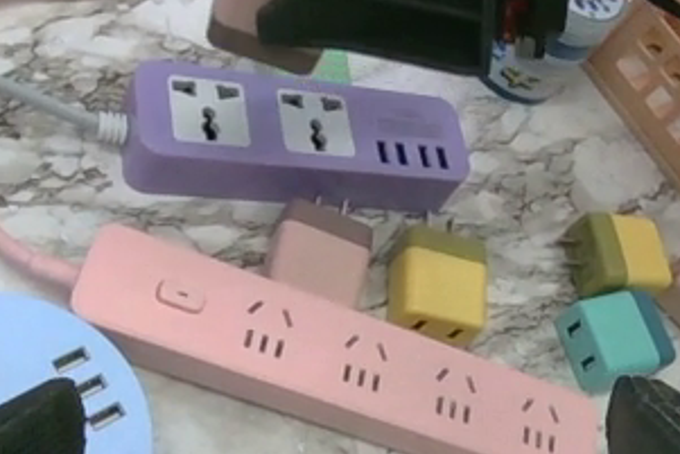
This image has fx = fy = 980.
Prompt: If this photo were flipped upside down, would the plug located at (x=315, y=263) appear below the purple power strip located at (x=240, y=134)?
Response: no

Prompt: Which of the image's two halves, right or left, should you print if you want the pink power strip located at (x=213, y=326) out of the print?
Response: right

